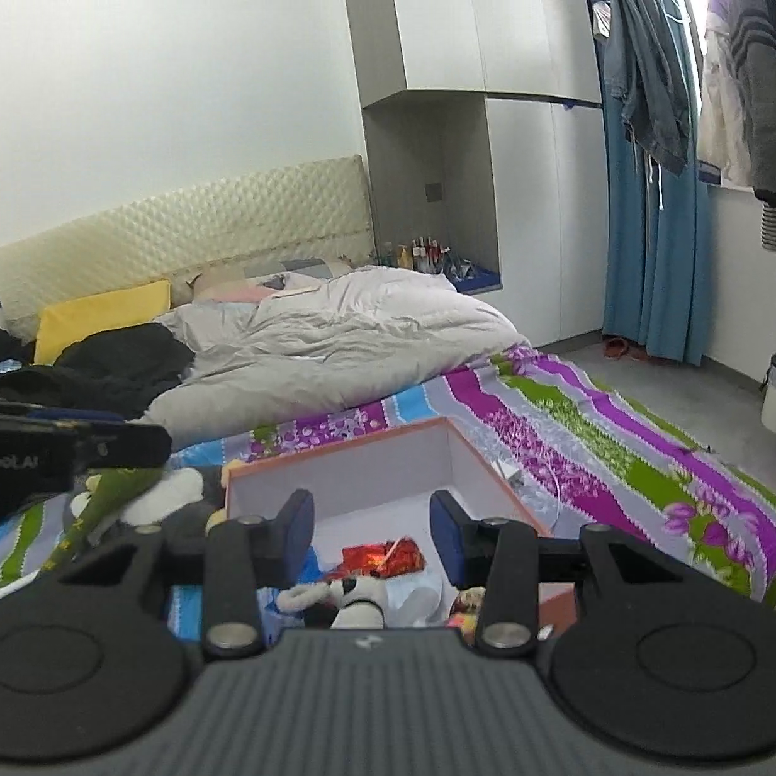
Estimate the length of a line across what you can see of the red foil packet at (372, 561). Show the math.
Real span ≈ 10.4 cm
Edge pixels: (337, 567), (422, 553)
Span in the image = √((422 - 337)² + (567 - 553)²) = 86 px
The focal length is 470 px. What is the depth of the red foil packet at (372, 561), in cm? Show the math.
Depth = focal length × real span / span in the image = 470 × 10.4 / 86 = 56.8 cm
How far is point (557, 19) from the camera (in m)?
1.561
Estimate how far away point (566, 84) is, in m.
1.718
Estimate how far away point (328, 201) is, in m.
2.048
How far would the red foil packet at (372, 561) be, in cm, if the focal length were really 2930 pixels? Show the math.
Depth = focal length × real span / span in the image = 2930 × 10.4 / 86 = 354.3 cm
